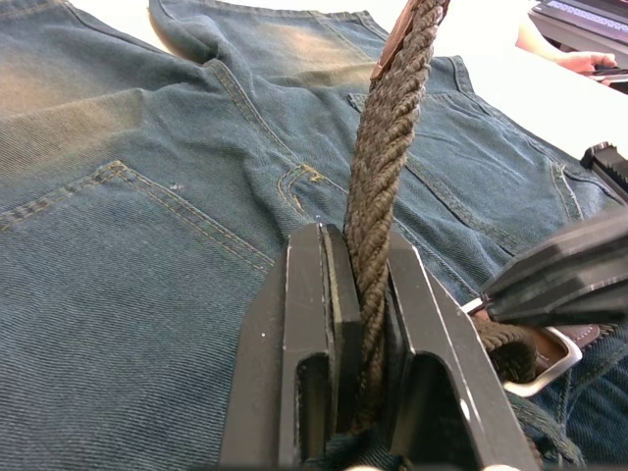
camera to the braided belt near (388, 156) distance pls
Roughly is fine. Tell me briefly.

It's 68 mm away.

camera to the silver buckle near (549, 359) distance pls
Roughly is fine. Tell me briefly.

It's 149 mm away.

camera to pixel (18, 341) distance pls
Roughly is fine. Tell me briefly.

It's 137 mm away.

